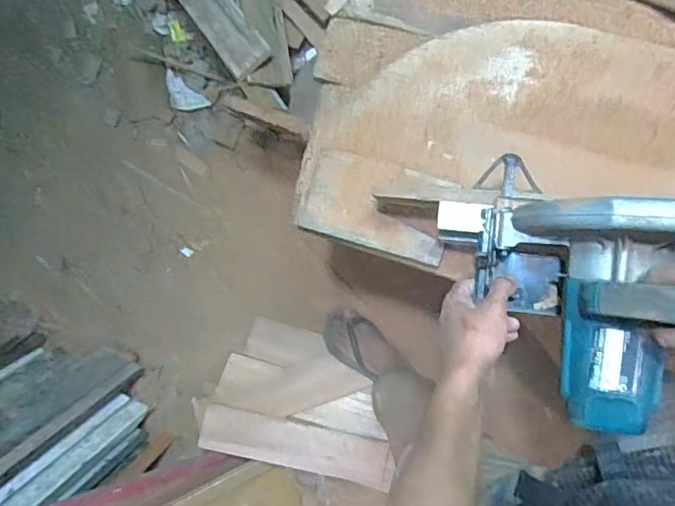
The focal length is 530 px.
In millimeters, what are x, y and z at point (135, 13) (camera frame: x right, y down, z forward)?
(-520, -623, 1432)

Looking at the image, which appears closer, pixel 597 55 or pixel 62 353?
pixel 597 55

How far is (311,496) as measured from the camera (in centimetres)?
137.5

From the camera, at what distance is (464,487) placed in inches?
17.65

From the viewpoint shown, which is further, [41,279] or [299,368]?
[41,279]

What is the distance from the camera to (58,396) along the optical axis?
1.254 meters

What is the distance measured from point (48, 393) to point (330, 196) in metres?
0.905

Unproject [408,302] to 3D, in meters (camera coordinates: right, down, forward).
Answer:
(0.179, 0.124, 1.313)

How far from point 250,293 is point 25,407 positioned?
21.82 inches

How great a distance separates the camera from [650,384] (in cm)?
47.8

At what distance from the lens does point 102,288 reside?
1.526 m

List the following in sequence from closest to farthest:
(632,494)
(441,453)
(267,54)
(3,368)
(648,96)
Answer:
(632,494), (441,453), (648,96), (267,54), (3,368)

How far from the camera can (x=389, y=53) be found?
0.763 metres

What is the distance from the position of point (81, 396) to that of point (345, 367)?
61.5 centimetres

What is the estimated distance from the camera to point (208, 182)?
144.4cm

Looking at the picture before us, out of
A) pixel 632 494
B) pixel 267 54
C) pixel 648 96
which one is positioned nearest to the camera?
pixel 632 494

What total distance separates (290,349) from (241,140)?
0.553m

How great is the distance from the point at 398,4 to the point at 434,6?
0.168 feet

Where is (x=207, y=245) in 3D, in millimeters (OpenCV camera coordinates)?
(-345, -19, 1464)

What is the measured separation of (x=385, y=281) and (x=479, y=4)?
73.6cm

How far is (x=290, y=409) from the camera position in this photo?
50.44 inches

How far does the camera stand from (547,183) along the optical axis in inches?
26.85
